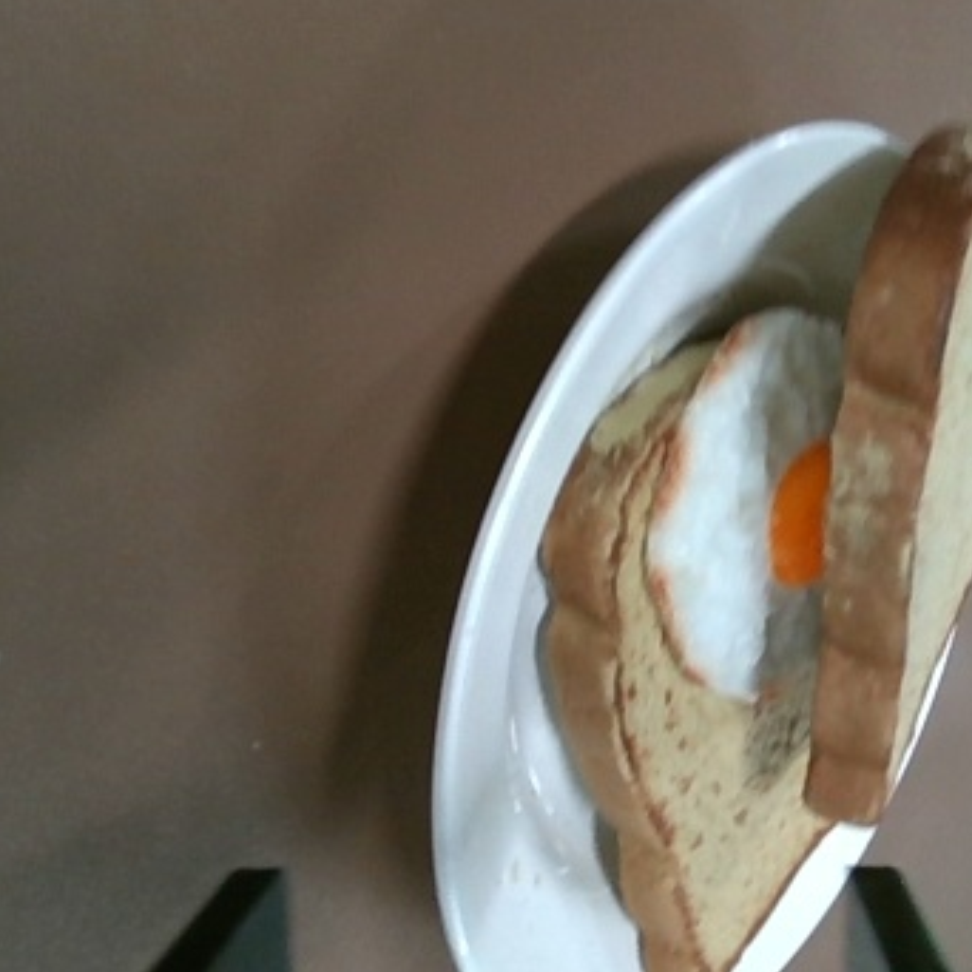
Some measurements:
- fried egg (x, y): (797, 518)
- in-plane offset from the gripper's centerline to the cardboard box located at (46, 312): no cardboard box visible
